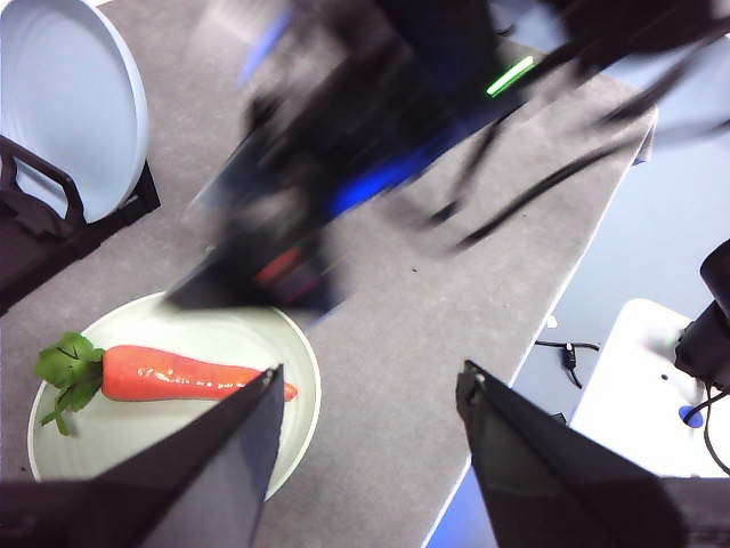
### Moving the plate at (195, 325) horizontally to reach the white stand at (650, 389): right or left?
Right

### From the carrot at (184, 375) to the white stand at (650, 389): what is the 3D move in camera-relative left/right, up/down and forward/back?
Right by 37.2 centimetres, then down by 1.9 centimetres, then forward by 3.7 centimetres

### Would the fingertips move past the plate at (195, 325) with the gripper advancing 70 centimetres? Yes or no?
Yes

